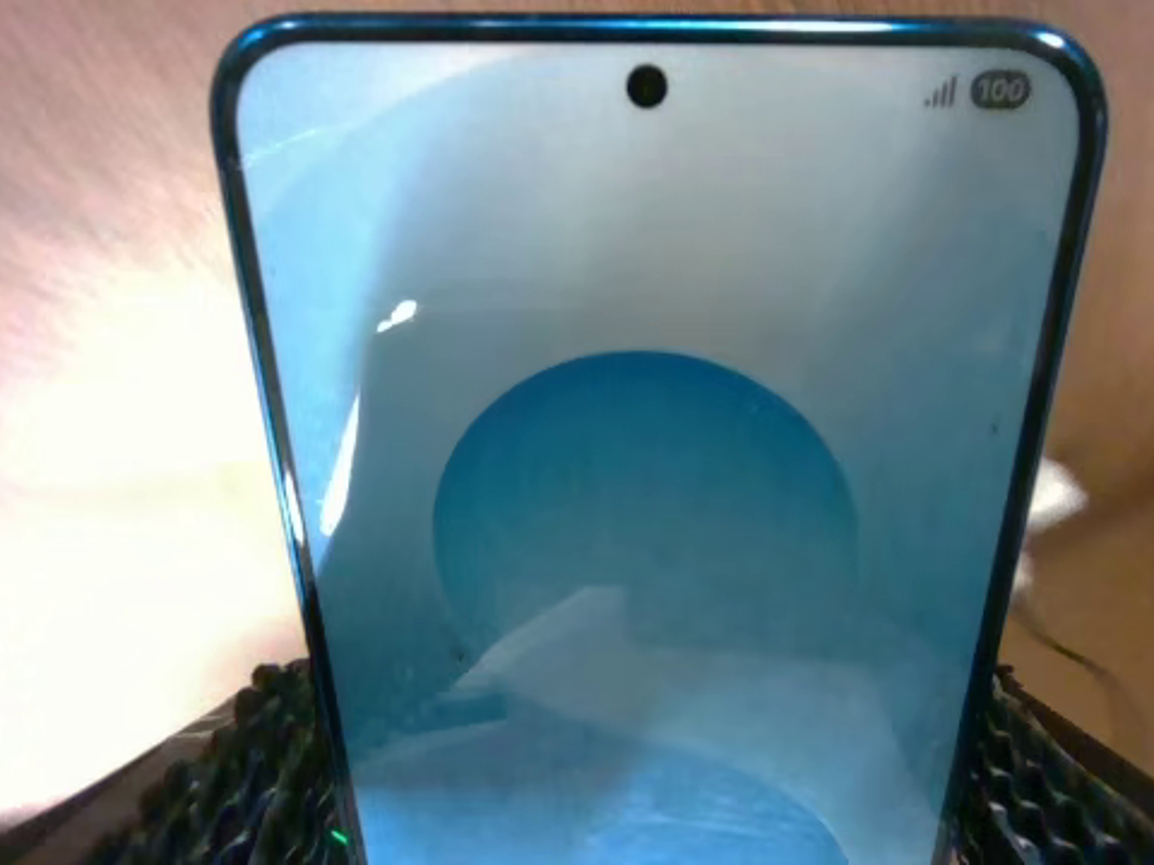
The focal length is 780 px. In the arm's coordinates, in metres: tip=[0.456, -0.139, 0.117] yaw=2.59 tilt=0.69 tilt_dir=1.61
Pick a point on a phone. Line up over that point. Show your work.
Phone: pixel (657, 253)
Where the gripper would land: (655, 710)
Error right in the image ≈ 0.012 m
Error up in the image ≈ 0.047 m
Image right, in the arm's axes = (cos(yaw), sin(yaw)) = (cos(2.59), sin(2.59)) = (-0.852, 0.524)
Image up, in the arm's axes = (-sin(yaw), cos(yaw)) = (-0.524, -0.852)
Move = error right * image right + error up * image up = 0.012 * (-0.852, 0.524) + 0.047 * (-0.524, -0.852) = (-0.035, -0.034) m
New position = tip + move = (0.456, -0.139) + (-0.035, -0.034) = (0.421, -0.173) m
Length of the move = sqrt((-0.035)^2 + (-0.034)^2) = 0.049 m
Lined up to begin with (within 0.02 m)? 0.049 >= 0.02, so no
